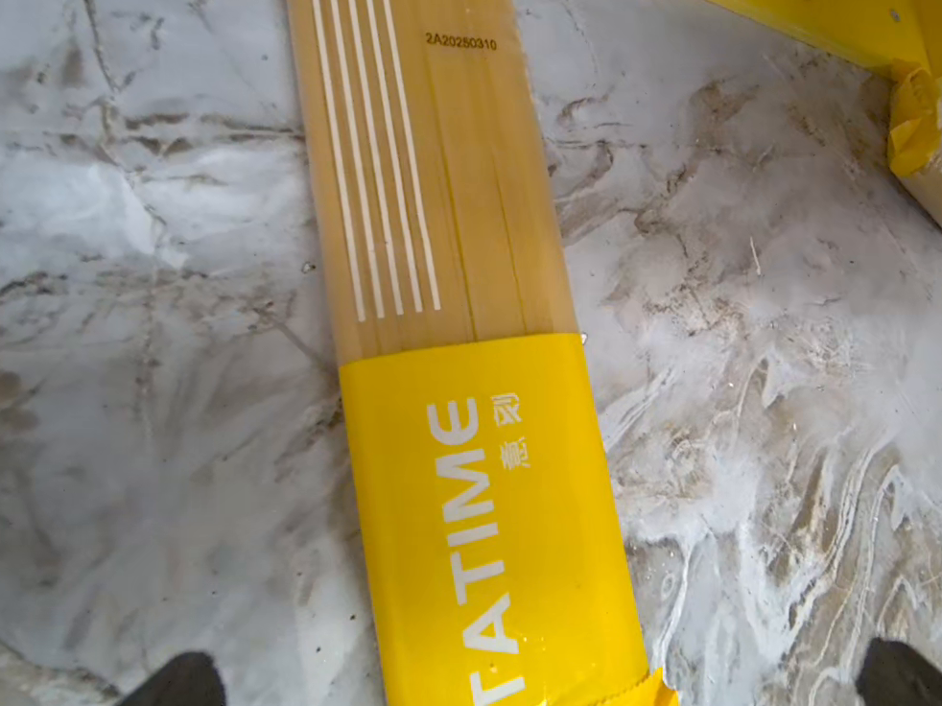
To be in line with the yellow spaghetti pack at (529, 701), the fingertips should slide 0.003 metres to the left.
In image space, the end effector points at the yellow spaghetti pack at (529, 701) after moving down.
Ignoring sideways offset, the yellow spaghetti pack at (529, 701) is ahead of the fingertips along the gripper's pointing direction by 0.059 metres.
